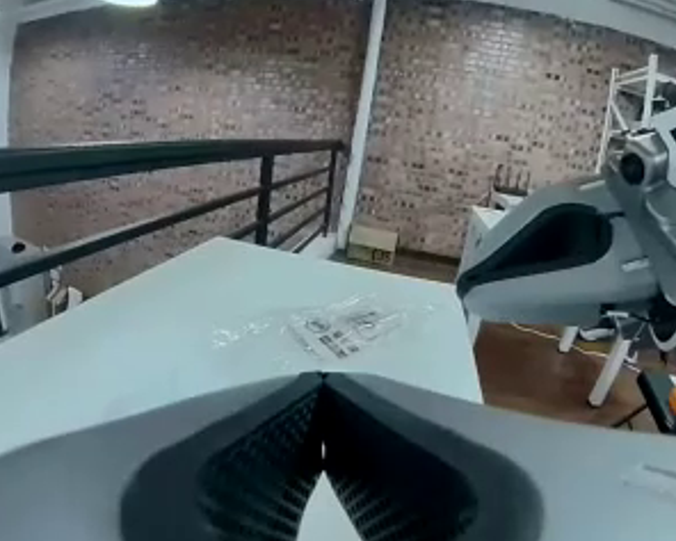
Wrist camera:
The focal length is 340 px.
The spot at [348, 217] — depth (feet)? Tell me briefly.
It's 10.2 feet away.
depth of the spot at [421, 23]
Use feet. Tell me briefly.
It's roughly 8.2 feet from the lens.
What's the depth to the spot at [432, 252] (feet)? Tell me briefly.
Roughly 10.4 feet from the viewpoint.
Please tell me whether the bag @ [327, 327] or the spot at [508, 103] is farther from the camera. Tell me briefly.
The spot at [508, 103], it's more distant.
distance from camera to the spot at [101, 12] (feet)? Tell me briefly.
Maybe 9.8 feet.
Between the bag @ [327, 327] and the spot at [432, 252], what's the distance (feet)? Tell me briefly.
9.1 feet
